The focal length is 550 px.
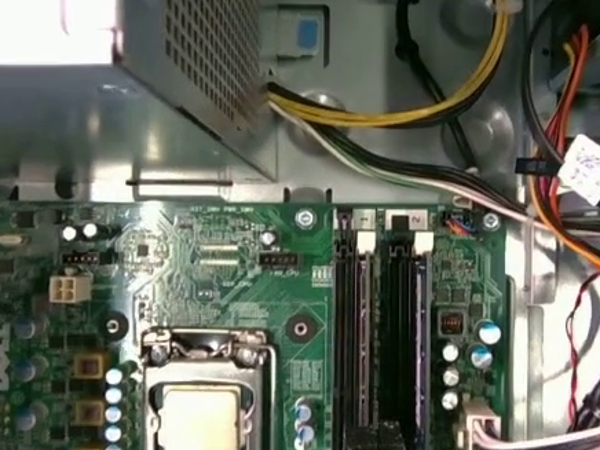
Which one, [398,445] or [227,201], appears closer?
[398,445]

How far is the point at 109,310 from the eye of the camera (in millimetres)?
221

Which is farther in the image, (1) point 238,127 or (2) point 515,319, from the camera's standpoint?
(2) point 515,319

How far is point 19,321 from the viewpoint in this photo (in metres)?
0.220

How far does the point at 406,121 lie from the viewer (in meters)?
0.189

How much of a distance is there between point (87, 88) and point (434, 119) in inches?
5.09

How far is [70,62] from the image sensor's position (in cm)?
7.8

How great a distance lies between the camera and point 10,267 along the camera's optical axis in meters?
0.226

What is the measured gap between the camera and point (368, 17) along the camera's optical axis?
0.742 feet

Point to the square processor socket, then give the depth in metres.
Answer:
[201,431], 0.210 metres

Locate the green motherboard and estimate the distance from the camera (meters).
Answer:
[249,271], 0.217 meters

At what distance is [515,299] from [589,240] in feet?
0.125

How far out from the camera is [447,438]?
7.86 inches

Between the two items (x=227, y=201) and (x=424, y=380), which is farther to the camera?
(x=227, y=201)

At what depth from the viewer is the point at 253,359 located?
213mm

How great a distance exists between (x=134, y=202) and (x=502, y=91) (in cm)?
15.6

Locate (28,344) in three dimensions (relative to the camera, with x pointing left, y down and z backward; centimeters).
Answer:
(10.8, 4.8, -22.4)

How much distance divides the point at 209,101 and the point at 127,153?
0.142 feet

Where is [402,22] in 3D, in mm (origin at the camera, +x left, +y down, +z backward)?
(-42, -83, -222)
